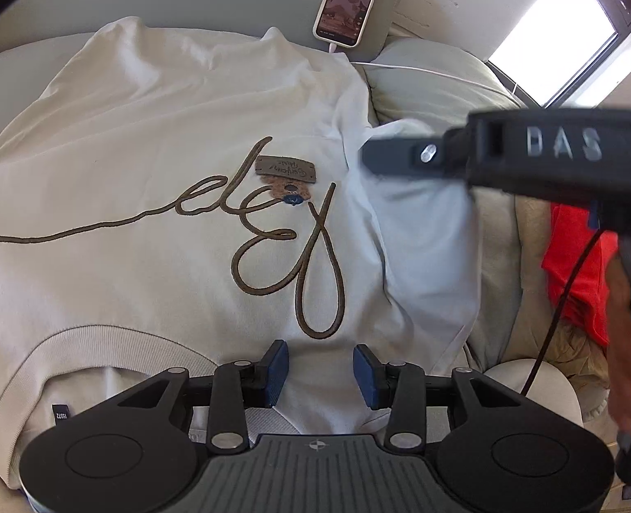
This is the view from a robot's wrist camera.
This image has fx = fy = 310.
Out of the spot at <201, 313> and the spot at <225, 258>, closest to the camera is the spot at <201, 313>.
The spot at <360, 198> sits 9.4 inches from the camera.
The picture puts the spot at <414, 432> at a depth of 2.4 inches.
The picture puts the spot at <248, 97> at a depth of 11.2 inches.
